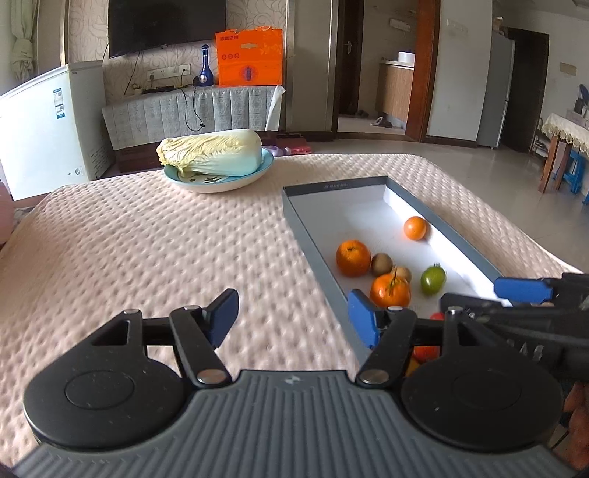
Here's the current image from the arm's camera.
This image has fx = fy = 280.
In terms of the image's left and right, which way does the plate @ <199, 185> go to reach the small round fruit @ <352, 256>?
right
Does the small round fruit @ <352, 256> have a width below 2in? (Y/N)
Y
The small round fruit @ <352, 256> is the target. Does the plate @ <199, 185> need to go farther from the camera or closer to it to reach it? Answer with one word.
closer
